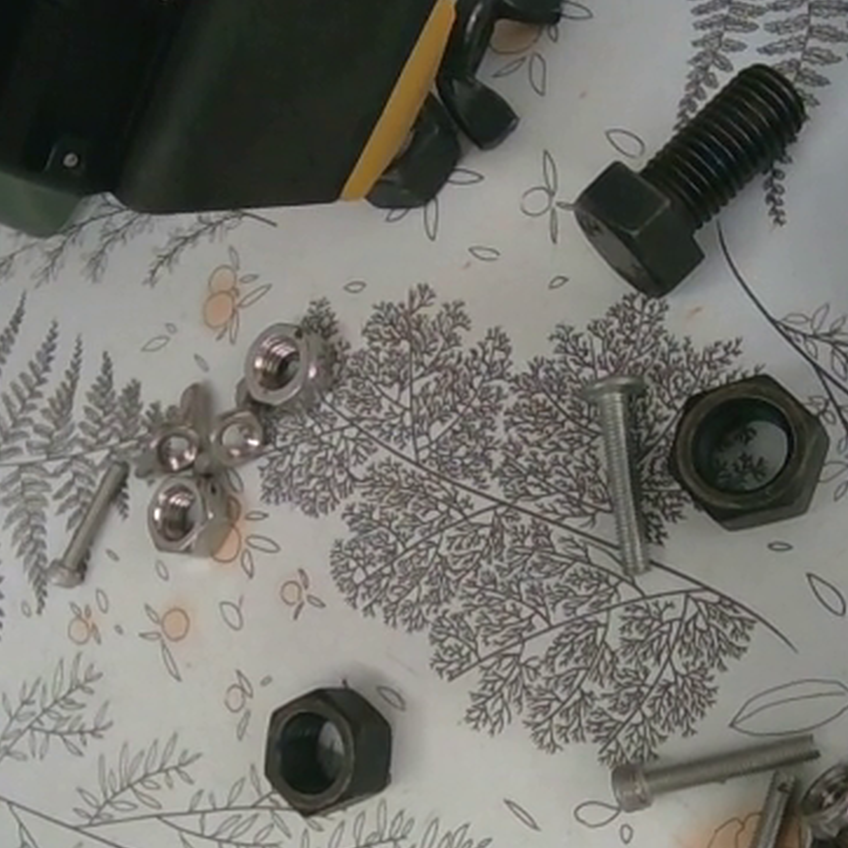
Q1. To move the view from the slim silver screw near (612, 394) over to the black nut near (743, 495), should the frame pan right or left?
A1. right

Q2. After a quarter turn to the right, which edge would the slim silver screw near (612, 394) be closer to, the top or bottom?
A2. bottom

